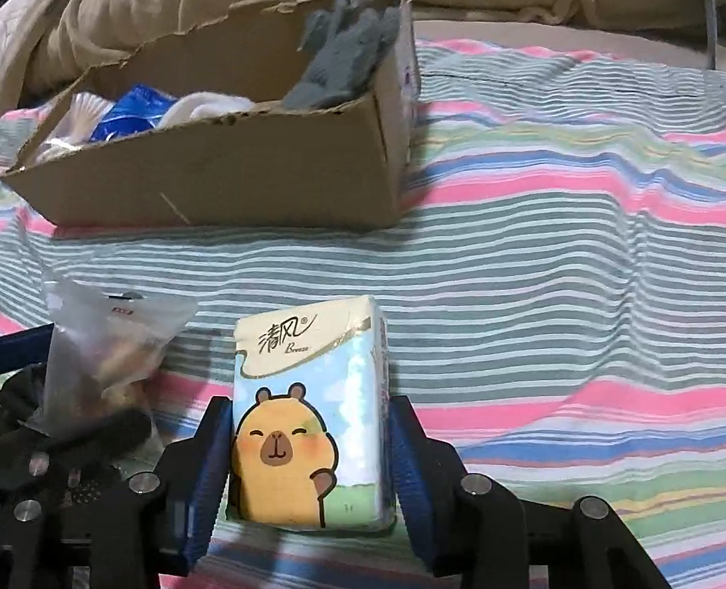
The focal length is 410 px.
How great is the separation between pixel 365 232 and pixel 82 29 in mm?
585

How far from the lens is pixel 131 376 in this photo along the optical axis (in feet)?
0.46

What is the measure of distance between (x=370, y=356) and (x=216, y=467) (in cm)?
4.8

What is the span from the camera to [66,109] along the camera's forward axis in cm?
22.4

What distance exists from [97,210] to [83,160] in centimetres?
5.2

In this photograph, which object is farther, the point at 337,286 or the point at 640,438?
the point at 337,286

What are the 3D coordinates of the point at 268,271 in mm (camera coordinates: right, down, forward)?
(-40, -10, 172)

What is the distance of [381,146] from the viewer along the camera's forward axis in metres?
0.13

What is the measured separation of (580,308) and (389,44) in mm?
112

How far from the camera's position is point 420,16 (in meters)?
0.36

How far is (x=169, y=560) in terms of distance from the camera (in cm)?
5.7

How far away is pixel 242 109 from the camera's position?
162 millimetres

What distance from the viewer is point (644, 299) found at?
0.441 feet

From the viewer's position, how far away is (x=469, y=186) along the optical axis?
0.17 meters

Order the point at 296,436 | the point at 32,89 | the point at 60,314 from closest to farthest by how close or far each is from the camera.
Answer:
the point at 296,436 → the point at 60,314 → the point at 32,89

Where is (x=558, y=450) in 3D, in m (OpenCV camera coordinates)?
(0.059, 0.045, 0.105)

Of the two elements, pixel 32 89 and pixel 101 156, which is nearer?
pixel 101 156

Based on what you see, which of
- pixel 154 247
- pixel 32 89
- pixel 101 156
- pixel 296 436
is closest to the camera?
pixel 296 436

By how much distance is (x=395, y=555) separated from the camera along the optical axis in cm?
9.3

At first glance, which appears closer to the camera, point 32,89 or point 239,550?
point 239,550

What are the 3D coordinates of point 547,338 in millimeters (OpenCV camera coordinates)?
(65, 15, 133)

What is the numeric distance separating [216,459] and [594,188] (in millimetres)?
172

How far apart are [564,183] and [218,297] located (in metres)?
0.16
